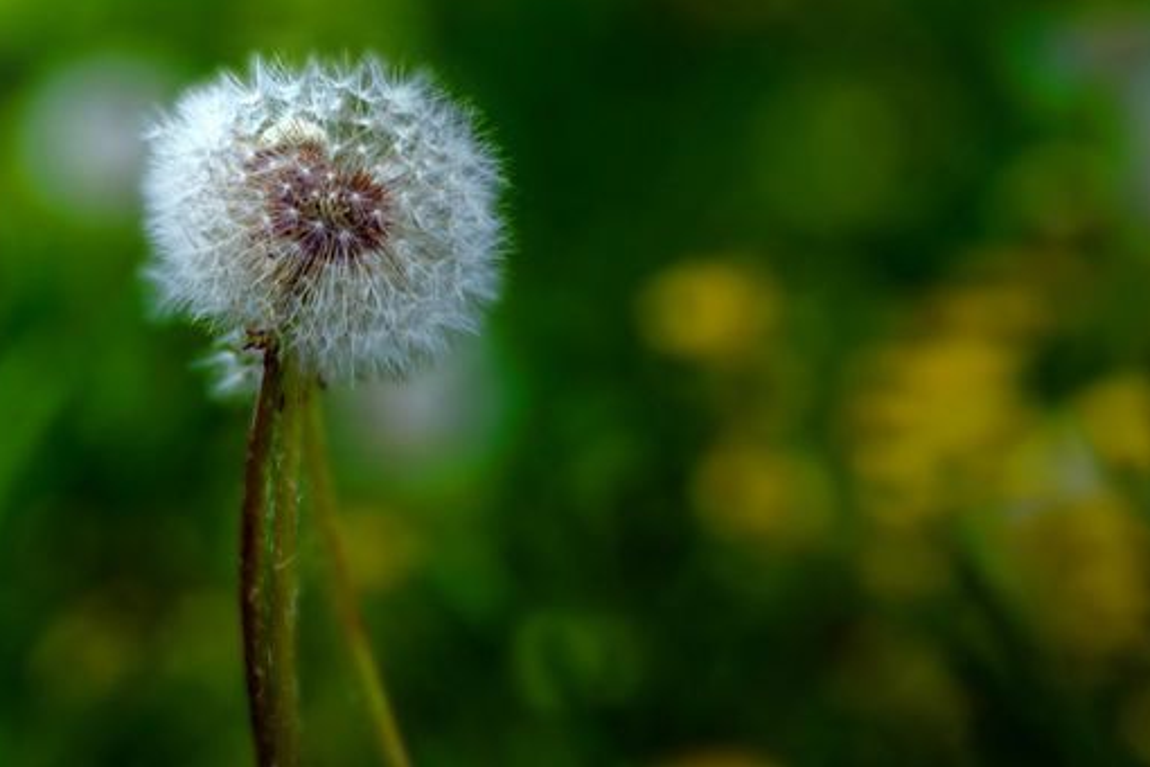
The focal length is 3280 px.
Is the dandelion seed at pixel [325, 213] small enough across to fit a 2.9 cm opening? No
